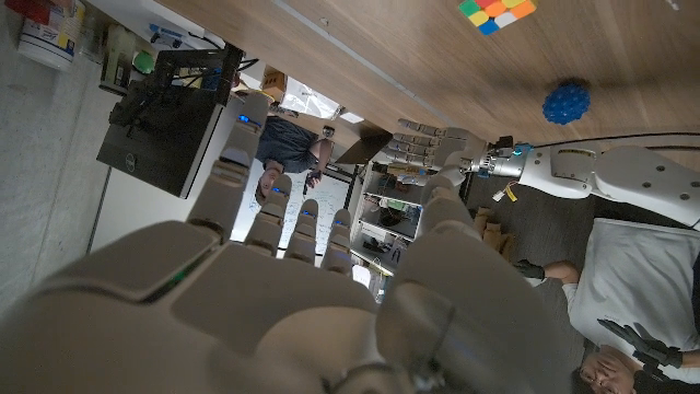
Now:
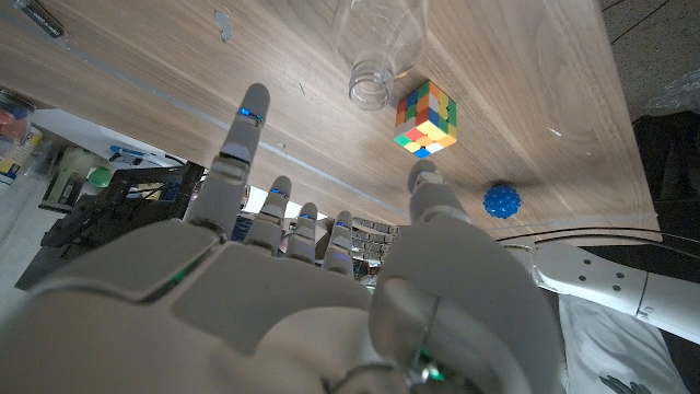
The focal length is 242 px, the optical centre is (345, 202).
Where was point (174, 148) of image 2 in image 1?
[214, 25]
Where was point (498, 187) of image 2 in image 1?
[566, 87]
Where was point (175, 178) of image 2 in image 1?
[215, 63]
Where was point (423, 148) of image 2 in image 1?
[492, 20]
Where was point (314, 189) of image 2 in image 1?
[354, 84]
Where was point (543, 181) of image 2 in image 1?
[627, 80]
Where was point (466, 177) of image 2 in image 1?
[531, 73]
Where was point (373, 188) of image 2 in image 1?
[418, 84]
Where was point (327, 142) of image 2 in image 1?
[376, 18]
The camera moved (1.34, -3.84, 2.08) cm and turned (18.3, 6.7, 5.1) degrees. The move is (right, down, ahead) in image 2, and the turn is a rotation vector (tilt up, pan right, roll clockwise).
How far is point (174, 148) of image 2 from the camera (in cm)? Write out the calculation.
Match in image 1: (214, 25)
Lens distortion: small, but non-square pixels can throw off triangulation
Depth ≈ 58.3 cm
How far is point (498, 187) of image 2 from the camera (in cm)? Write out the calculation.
Match in image 1: (566, 87)
Lens distortion: small, but non-square pixels can throw off triangulation
Depth ≈ 46.7 cm
